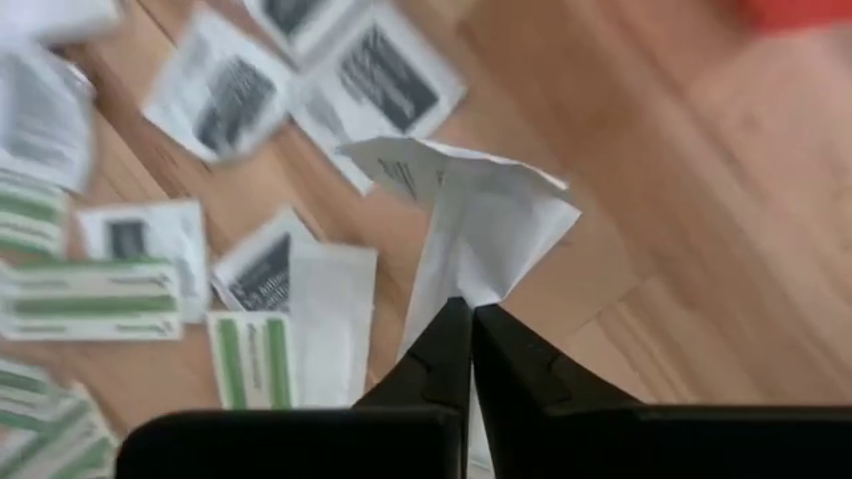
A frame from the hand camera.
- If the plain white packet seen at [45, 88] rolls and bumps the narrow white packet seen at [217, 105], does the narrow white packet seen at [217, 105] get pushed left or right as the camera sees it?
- right
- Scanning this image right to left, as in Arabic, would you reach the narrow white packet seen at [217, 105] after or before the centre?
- after
